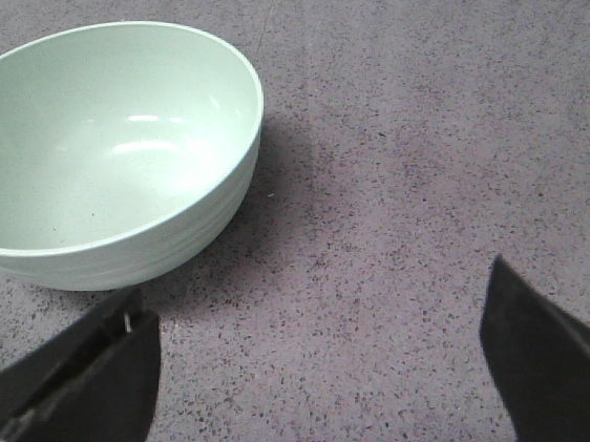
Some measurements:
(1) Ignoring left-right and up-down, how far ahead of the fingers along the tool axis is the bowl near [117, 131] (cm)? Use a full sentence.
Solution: Projected onto the approach axis, the distance from the fingertips to the bowl near [117, 131] comes to 28.1cm.
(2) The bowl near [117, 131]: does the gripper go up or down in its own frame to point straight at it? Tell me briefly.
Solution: Shift down.
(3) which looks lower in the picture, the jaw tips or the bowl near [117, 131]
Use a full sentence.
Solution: The jaw tips are lower in the picture.
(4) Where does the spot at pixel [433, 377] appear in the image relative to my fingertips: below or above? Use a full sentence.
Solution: In the image, the spot at pixel [433, 377] is below the fingertips.
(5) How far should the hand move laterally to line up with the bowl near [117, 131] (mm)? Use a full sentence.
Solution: The lateral shift required before the jaws line up with the bowl near [117, 131] is 148mm to the left.
